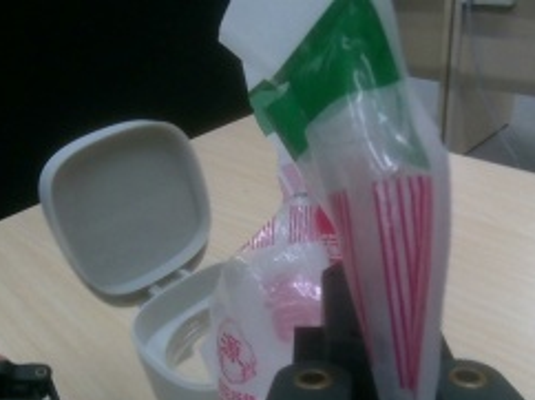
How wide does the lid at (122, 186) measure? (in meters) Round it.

Something like 0.08 m.

